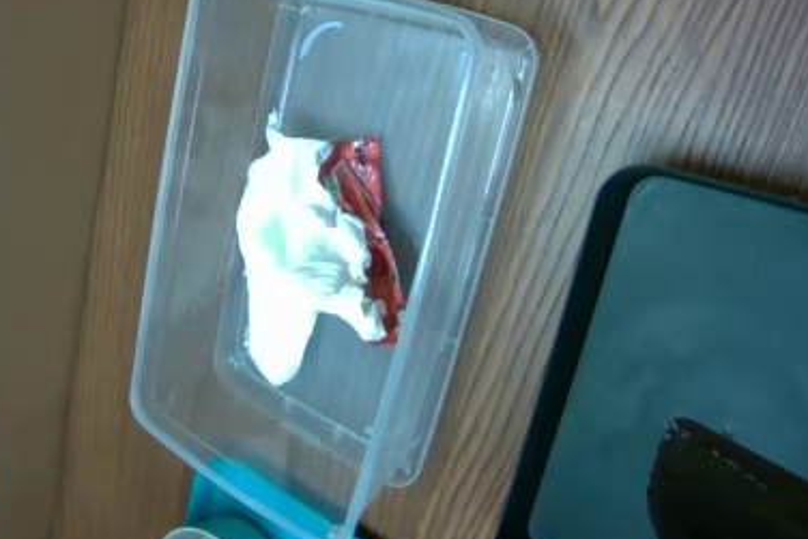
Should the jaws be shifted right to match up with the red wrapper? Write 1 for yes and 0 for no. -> 1
